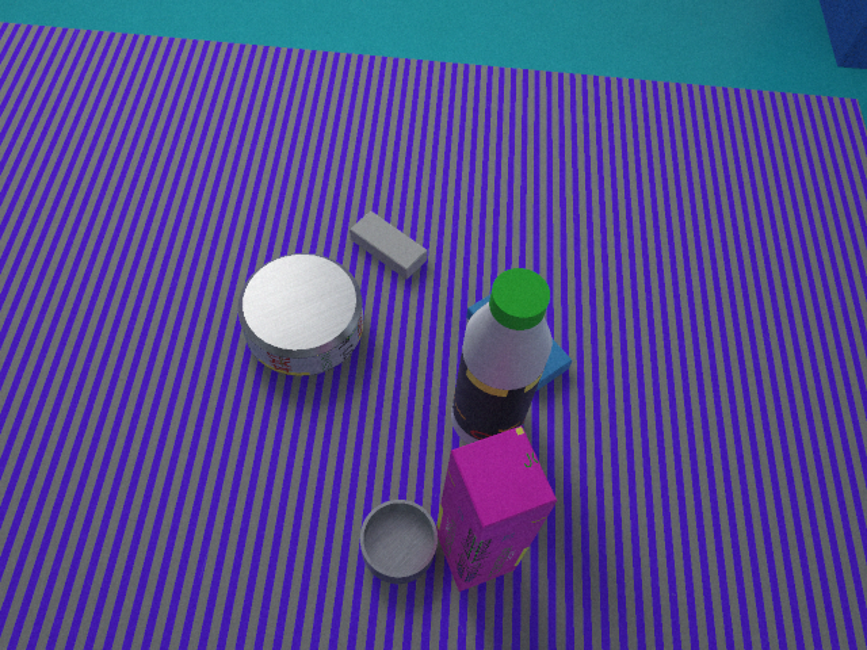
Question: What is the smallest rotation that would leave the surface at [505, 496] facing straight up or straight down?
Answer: about 0 degrees

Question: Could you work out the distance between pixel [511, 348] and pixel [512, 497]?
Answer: about 9 cm

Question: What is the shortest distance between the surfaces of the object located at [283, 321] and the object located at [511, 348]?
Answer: about 8 cm

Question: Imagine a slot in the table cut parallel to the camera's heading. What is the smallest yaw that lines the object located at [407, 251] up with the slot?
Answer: about 56 degrees

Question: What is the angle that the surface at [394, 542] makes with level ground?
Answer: about 0 degrees

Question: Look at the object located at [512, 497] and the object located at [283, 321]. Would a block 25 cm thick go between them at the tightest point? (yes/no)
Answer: no

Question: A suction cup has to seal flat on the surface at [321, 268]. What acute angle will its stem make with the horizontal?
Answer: about 90 degrees

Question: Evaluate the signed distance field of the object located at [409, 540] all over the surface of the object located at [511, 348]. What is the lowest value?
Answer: about 6 cm

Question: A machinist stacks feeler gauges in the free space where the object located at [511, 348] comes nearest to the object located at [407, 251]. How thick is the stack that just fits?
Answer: about 10 cm

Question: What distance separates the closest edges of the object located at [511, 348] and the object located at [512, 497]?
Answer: about 4 cm

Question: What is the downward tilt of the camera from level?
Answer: about 60 degrees

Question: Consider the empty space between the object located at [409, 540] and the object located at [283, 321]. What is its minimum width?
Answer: about 11 cm

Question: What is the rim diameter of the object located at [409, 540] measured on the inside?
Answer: about 4 cm

